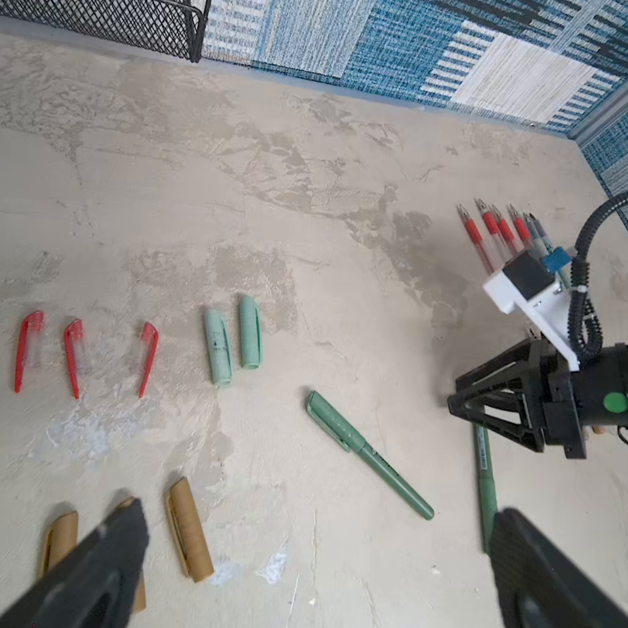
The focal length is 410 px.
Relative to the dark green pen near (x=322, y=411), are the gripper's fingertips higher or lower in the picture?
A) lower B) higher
A)
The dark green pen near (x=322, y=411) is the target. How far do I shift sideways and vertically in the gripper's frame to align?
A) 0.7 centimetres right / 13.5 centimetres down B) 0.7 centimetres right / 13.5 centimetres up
A)
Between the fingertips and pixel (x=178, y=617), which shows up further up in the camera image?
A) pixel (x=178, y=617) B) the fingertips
B)
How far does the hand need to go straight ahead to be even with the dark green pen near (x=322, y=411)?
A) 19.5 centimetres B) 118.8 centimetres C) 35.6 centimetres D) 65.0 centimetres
A)
